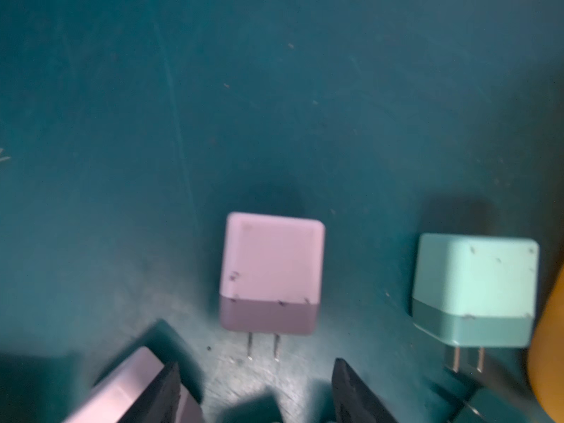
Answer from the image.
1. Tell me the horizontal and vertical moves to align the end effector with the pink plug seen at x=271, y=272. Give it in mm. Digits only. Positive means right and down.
[6, -28]
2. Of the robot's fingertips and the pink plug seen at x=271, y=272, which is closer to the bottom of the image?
the robot's fingertips
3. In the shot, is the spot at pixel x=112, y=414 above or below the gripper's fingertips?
below
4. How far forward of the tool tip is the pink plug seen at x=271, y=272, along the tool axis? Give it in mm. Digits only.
15
